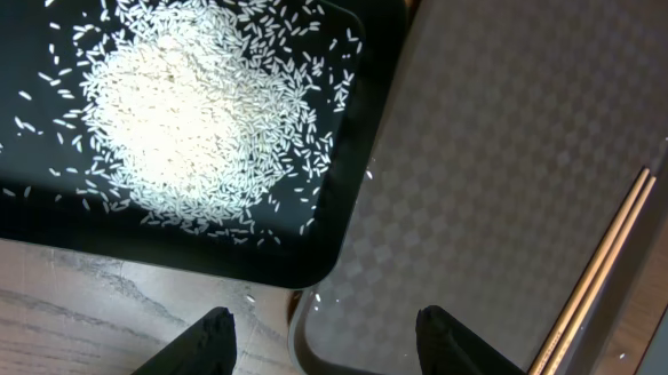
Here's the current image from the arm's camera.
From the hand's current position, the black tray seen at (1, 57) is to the left.
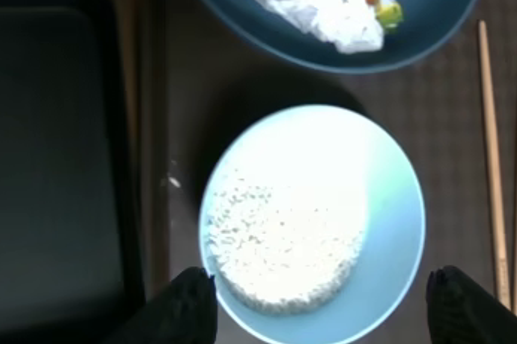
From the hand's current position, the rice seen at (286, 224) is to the left.
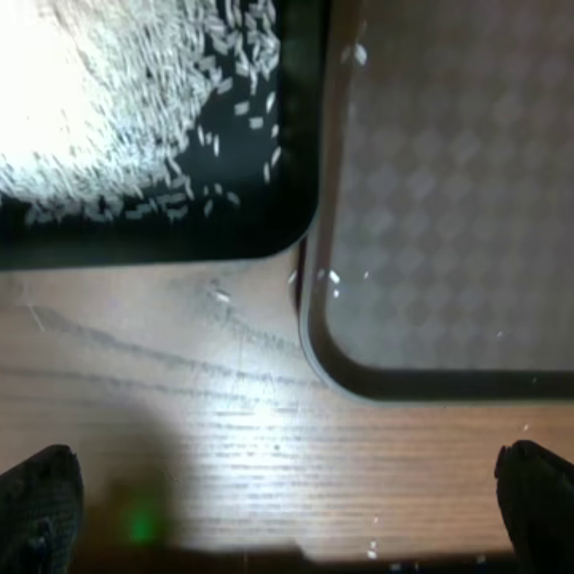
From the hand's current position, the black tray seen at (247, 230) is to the left.
